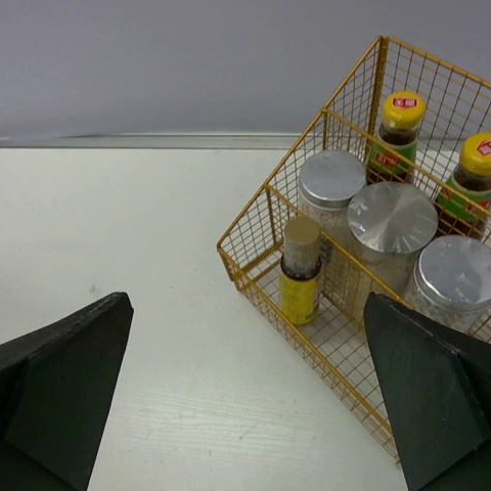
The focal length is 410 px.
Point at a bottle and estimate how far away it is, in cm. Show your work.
Position in the image: (404, 107)
Edge pixels: (378, 135), (416, 142)
Size in pixels = √((416 - 378)² + (142 - 135)²) = 39 px
Real size ≈ 3.2 cm
Distance from the camera = focal length × real size / size in pixels = 410 × 3.2 / 39 = 33.6 cm
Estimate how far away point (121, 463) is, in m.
0.421
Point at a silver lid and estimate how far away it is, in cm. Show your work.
Position in the image: (331, 176)
Edge pixels: (299, 179), (365, 179)
Size in pixels = 365 - 299 = 66 px
Real size ≈ 5.5 cm
Distance from the camera = focal length × real size / size in pixels = 410 × 5.5 / 66 = 34.2 cm
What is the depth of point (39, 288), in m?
0.553
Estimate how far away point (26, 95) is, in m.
0.662
